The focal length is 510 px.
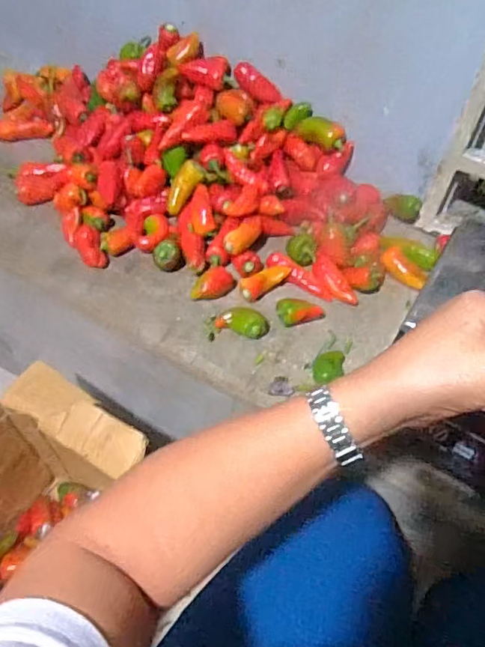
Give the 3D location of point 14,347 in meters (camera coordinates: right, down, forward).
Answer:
(-0.444, 0.046, 0.987)

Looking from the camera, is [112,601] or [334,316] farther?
[334,316]

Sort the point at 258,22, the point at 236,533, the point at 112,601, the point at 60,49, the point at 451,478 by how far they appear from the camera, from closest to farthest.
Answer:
1. the point at 112,601
2. the point at 236,533
3. the point at 451,478
4. the point at 258,22
5. the point at 60,49

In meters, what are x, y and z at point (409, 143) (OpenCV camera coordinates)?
(0.257, -0.276, 0.777)

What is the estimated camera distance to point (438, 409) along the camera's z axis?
272 millimetres

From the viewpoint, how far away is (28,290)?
0.785 metres

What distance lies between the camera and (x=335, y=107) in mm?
798

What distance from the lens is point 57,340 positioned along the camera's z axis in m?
0.859

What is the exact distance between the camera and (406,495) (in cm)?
56.4

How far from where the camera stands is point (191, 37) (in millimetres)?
816

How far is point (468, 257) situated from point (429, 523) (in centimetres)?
32.4

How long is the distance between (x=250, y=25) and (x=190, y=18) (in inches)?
4.17

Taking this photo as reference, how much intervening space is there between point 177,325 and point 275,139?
36.5 centimetres

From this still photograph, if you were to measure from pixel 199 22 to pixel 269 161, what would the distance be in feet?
0.794

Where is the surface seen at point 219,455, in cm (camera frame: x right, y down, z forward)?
(-1.3, 7.6, 29.0)

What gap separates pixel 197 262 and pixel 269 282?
106mm

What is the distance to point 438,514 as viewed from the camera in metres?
0.552

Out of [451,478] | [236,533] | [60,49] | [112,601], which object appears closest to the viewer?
[112,601]

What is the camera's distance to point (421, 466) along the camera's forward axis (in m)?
0.564

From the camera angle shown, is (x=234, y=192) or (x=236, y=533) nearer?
(x=236, y=533)

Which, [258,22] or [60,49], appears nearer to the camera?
[258,22]

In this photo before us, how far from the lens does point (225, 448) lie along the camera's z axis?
291 millimetres

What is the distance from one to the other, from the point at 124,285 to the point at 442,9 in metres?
0.551
